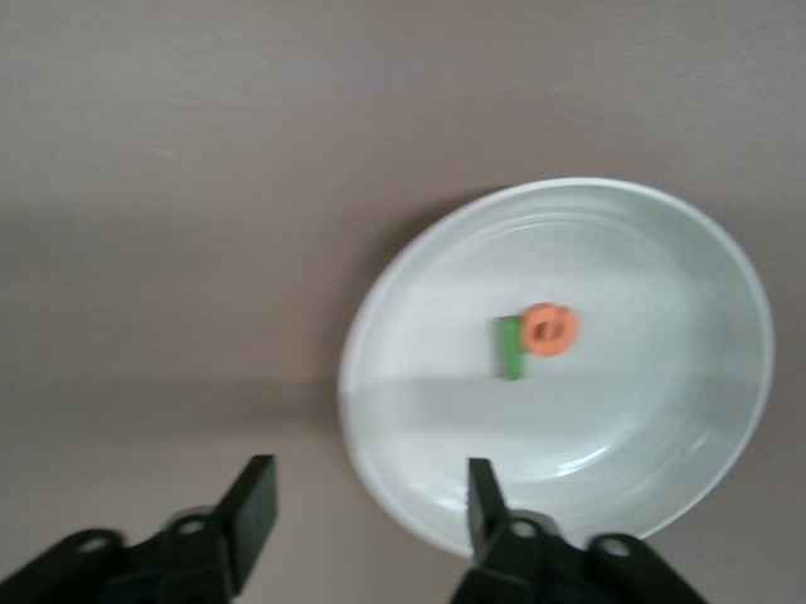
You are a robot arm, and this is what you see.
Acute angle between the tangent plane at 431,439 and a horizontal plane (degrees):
9 deg
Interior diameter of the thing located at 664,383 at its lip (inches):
7.3 inches
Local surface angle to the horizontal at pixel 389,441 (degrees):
30 deg
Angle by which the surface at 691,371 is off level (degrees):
21 deg
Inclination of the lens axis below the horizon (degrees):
73 deg
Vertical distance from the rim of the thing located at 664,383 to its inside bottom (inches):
0.8 inches
